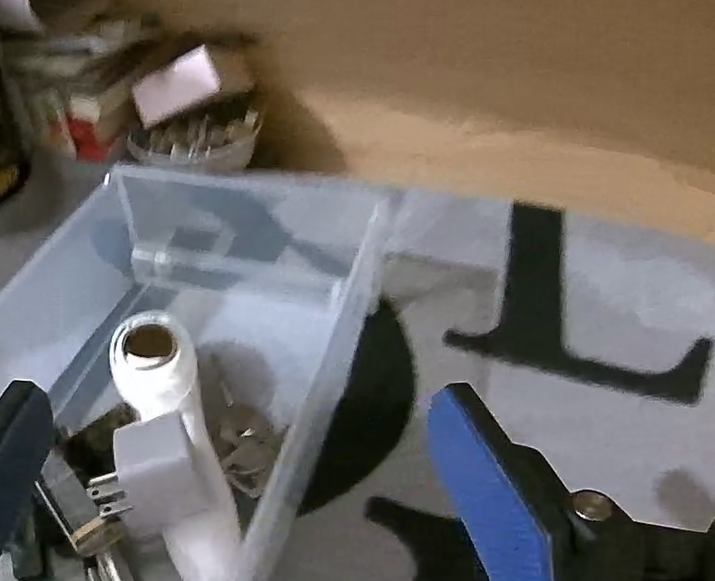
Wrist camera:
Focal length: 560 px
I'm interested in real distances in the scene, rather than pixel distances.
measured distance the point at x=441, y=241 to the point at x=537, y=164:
128 millimeters
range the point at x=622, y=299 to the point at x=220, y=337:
257 millimeters
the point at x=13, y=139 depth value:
354 millimeters
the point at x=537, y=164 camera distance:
438 millimeters
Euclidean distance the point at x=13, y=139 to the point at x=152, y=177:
157 millimeters
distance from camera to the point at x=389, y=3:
381 millimeters
